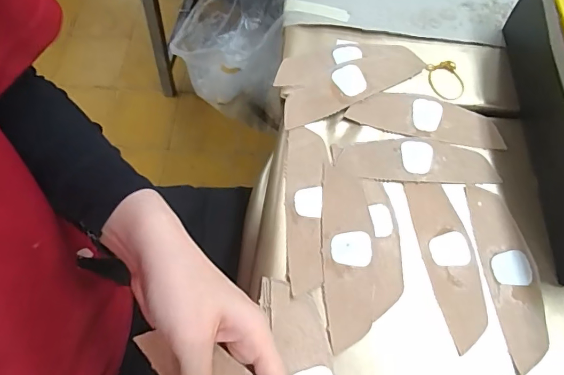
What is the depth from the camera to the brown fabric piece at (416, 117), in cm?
49.3
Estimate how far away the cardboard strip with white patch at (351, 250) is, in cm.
42.0
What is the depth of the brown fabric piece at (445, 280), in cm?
42.4
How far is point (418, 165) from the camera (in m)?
0.462
